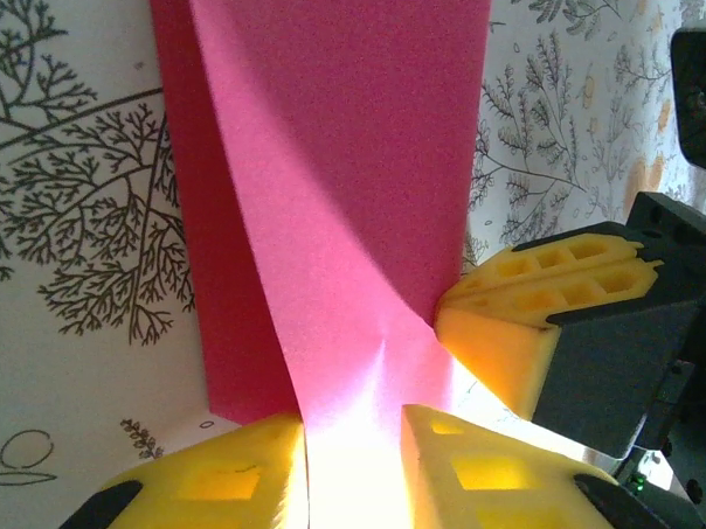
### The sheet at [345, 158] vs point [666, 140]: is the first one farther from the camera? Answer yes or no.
no

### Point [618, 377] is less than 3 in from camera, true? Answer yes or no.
no

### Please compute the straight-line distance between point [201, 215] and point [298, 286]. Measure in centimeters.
3.0 cm

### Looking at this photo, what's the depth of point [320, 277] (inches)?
4.4 in

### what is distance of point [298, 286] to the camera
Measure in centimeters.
10.8 cm

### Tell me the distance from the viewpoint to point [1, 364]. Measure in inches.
2.8 in

